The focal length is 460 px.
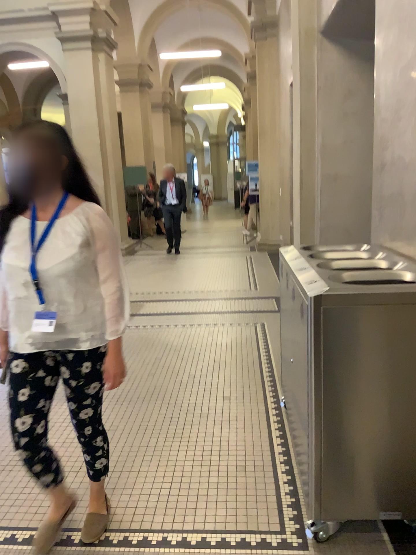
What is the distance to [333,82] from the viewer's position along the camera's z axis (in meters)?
4.38

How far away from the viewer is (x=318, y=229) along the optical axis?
478cm

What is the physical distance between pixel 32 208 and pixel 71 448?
3.40ft

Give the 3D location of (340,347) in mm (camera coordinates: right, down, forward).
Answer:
(472, 267, 1631)

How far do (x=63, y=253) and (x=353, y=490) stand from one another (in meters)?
1.39

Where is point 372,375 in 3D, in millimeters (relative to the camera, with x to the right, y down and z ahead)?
(590, 369, 1640)

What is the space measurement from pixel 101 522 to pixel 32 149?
4.93ft

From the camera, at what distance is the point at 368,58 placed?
421 centimetres

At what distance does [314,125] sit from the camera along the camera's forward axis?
15.1 ft

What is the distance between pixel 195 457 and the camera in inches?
94.5

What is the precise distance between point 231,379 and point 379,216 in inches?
59.7

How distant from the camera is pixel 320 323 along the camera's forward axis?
1.62 m

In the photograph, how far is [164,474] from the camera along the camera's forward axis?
227cm

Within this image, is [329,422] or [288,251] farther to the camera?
[288,251]

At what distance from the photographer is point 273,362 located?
3.60 m

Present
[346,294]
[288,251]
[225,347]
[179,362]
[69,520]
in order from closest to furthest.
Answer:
[346,294]
[69,520]
[288,251]
[179,362]
[225,347]

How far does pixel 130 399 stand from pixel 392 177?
2.12 m

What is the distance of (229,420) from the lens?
2.74 metres

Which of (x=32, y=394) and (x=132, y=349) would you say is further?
(x=132, y=349)

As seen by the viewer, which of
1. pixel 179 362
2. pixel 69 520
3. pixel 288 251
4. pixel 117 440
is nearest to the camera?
pixel 69 520

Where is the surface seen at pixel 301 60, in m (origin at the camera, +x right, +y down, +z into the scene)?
(0.97, -2.16, 4.73)

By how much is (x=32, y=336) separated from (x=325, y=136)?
12.2ft

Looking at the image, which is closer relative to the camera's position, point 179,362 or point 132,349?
point 179,362
